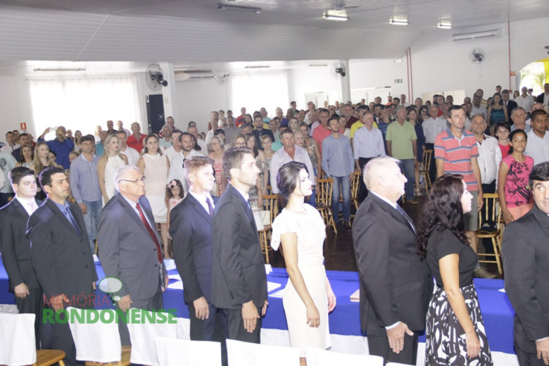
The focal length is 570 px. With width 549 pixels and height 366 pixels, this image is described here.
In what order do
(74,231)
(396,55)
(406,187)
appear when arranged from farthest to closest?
(396,55) > (406,187) > (74,231)

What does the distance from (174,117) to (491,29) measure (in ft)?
33.2

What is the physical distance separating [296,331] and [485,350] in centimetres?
97

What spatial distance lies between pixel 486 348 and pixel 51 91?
15298 millimetres

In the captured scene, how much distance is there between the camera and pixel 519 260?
7.97 ft

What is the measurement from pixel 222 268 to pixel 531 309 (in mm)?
1518

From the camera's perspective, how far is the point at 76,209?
4176 mm

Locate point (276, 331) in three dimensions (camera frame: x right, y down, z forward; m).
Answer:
(0.02, 1.04, 4.01)

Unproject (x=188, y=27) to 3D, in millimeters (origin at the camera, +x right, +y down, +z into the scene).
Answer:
(-1731, -3116, 11508)

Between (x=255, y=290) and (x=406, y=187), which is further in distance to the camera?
(x=406, y=187)

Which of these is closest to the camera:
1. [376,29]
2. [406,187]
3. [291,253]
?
[291,253]

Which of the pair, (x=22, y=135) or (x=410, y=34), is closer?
(x=22, y=135)

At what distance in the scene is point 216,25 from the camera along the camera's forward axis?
1204 centimetres

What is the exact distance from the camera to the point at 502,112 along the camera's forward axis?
1174 cm

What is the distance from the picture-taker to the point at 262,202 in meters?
7.26

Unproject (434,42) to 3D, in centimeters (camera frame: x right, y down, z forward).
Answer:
(517, -454, 1852)

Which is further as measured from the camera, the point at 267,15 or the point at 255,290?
the point at 267,15

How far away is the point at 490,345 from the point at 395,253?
3.50 feet

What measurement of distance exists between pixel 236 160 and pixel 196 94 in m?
16.5

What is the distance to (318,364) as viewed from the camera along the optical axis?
254 centimetres

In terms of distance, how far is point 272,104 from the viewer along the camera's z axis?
21797 mm

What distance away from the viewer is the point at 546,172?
8.02ft

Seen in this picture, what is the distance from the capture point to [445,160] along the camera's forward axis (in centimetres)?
528
